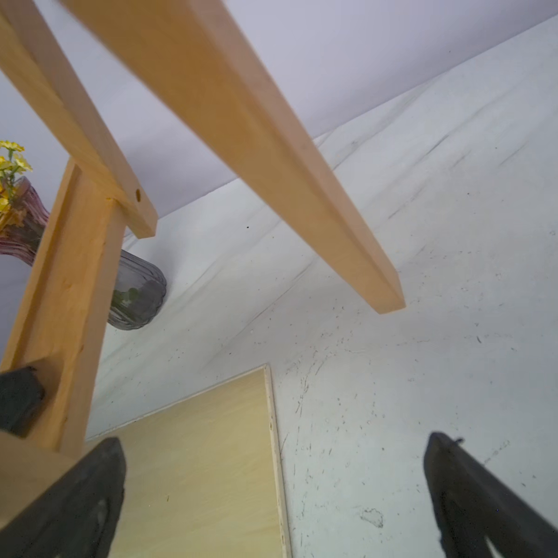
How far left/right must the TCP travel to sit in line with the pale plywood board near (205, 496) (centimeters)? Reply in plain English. Laterally, the pale plywood board near (205, 496) lies away from the gripper tips by 6.0 centimetres left.
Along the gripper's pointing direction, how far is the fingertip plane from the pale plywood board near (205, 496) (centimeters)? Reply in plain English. Looking down the gripper's axis, the fingertips are behind the pale plywood board near (205, 496) by 10.8 centimetres.
